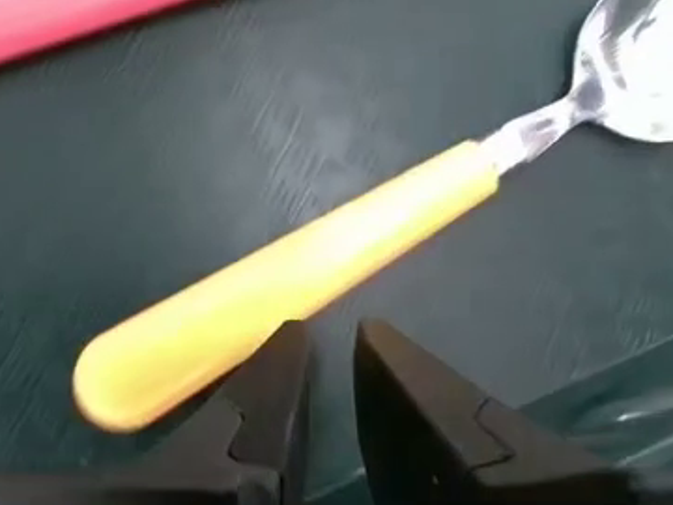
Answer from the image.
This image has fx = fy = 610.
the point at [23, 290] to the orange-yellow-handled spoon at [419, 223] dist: 83 mm
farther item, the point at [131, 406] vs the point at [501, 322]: the point at [501, 322]
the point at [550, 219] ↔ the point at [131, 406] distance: 103 mm
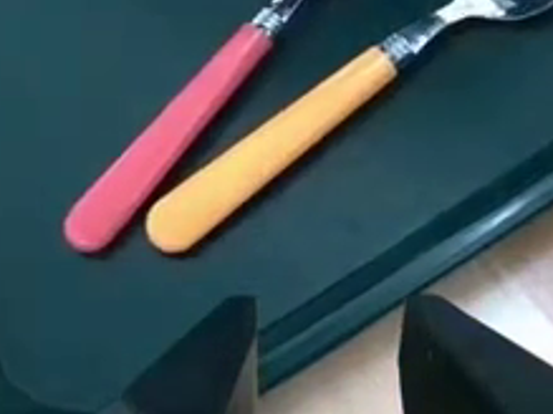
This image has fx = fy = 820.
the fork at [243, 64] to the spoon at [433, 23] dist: 66 mm
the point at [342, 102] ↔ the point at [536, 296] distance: 86 mm
